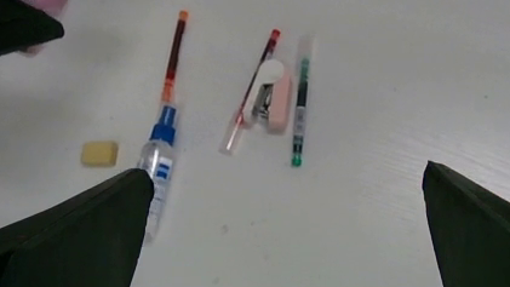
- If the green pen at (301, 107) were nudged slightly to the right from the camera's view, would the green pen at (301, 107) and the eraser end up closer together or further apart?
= further apart
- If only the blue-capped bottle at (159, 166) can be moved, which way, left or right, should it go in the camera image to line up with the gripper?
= right
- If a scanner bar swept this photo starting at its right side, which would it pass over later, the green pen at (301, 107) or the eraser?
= the eraser
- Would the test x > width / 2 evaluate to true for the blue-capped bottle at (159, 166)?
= no
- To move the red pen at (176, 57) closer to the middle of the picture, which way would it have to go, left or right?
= right
